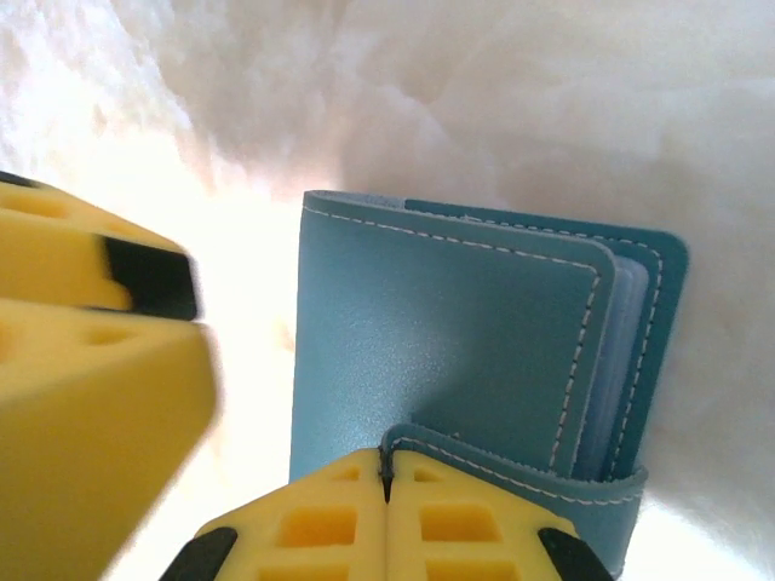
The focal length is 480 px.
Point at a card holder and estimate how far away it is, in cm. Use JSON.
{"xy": [501, 333], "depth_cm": 8.0}
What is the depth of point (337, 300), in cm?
10.4
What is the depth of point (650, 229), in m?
0.080
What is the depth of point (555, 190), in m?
0.093
